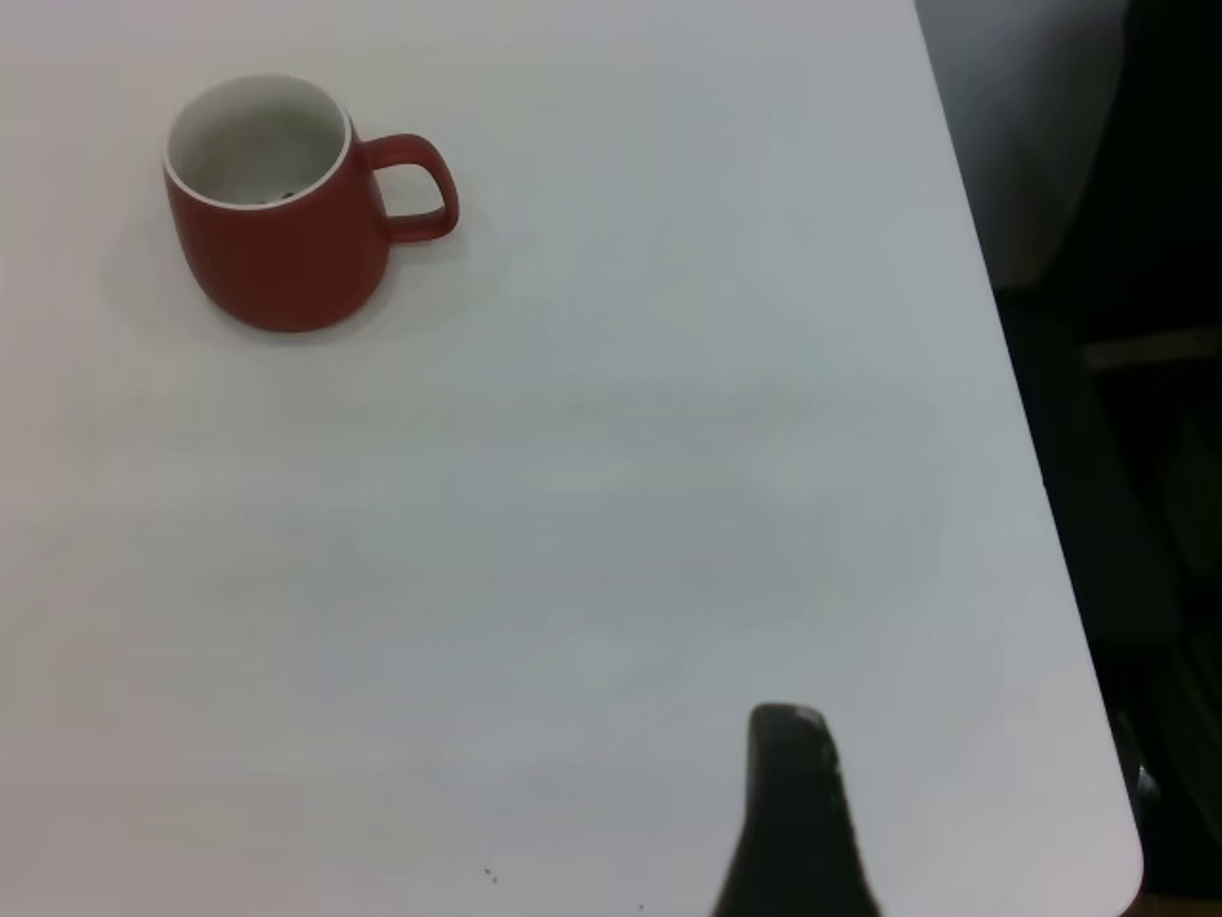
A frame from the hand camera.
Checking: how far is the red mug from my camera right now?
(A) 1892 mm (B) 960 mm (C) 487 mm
C
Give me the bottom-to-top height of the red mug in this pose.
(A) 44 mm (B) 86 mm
B
